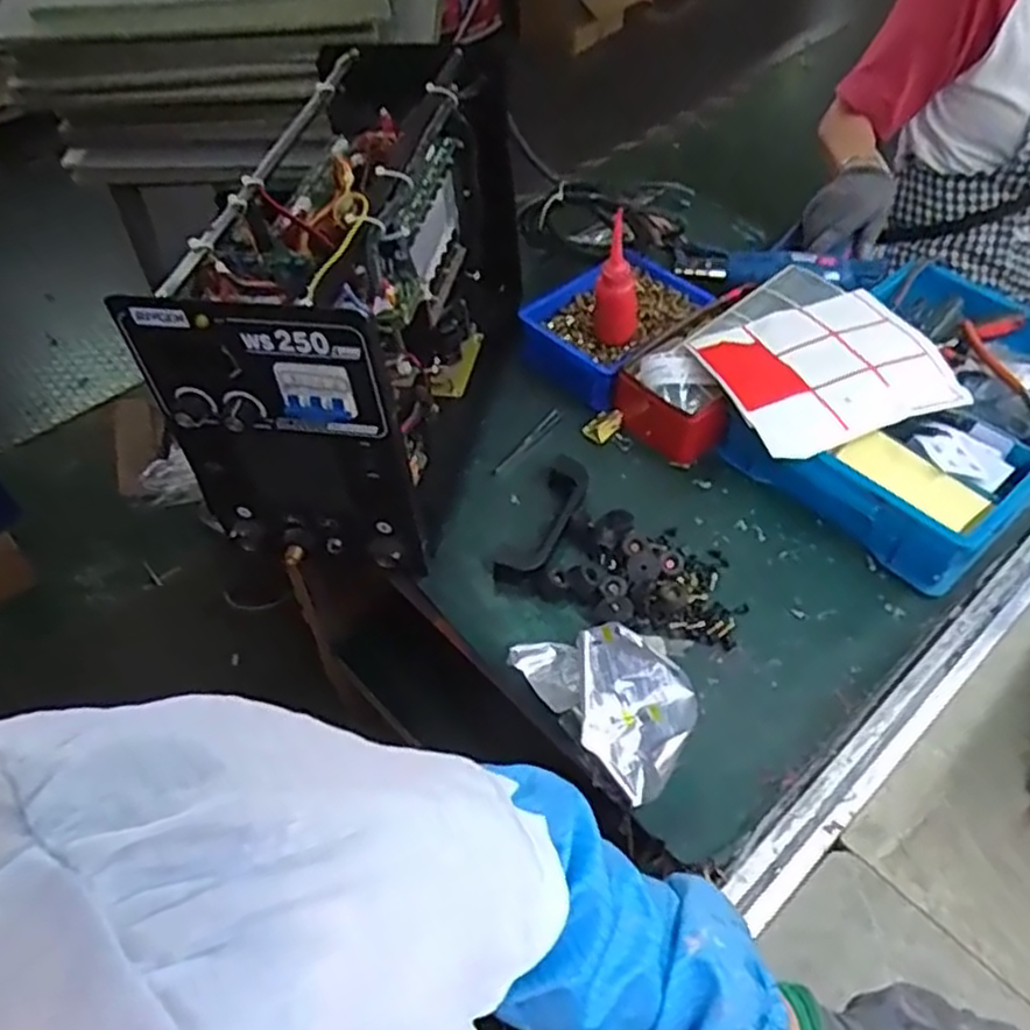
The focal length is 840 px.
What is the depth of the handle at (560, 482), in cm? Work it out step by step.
Edges: (573, 458), (496, 577)
True span ~ 14.2 cm
Span in pixels = sqrt((573 - 496)**2 + (577 - 458)**2) = 142 px
Distance from the camera = focal length * true span / span in pixels = 840 * 14.2 / 142 = 84.0 cm
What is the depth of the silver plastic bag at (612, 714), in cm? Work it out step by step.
Edges: (517, 645), (653, 801)
True span ~ 17.1 cm
Span in pixels = sqrt((653 - 517)**2 + (801 - 645)**2) = 207 px
Distance from the camera = focal length * true span / span in pixels = 840 * 17.1 / 207 = 69.4 cm
